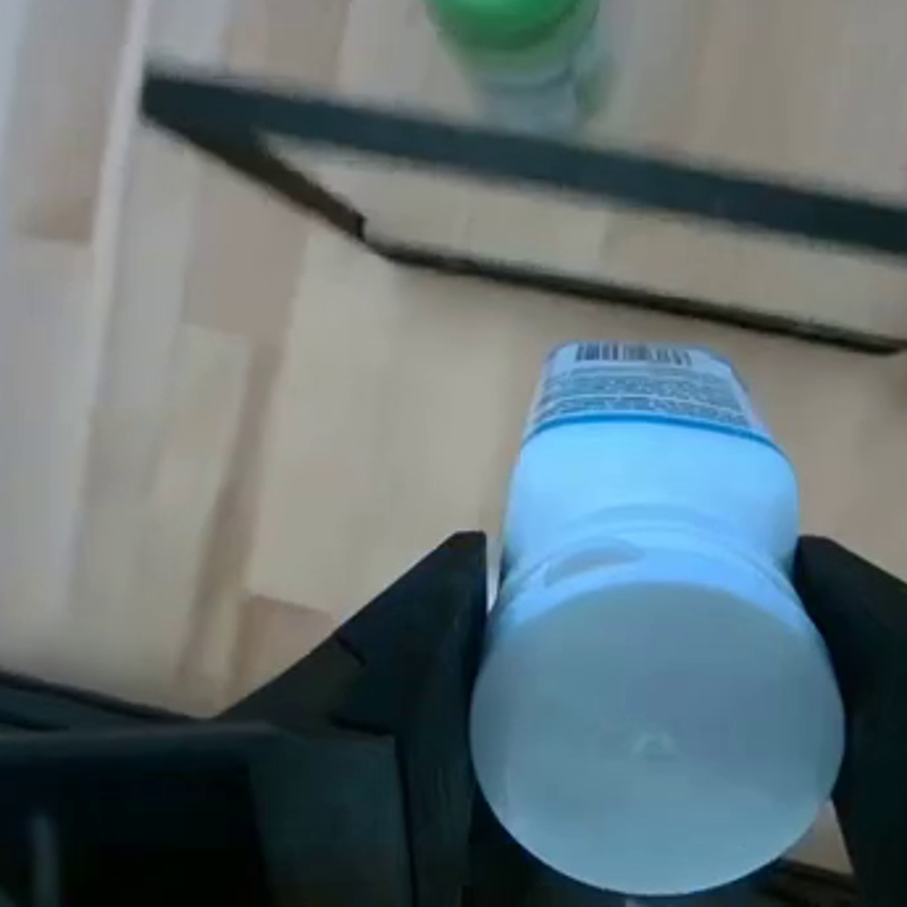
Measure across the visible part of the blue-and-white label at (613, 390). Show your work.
Real size ≈ 3.0 cm
Edge pixels: (541, 389), (746, 393)
Apparent size = √((746 - 541)² + (393 - 389)²) = 205 px
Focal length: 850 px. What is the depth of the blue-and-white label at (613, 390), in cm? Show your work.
Depth = focal length · real size / apparent size = 850 · 3.0 / 205 = 12.4 cm
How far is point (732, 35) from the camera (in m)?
0.311
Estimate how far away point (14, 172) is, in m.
0.361
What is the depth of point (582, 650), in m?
0.085
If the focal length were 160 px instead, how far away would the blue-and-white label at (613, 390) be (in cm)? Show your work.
Depth = focal length · real size / apparent size = 160 · 3.0 / 205 = 2.3 cm
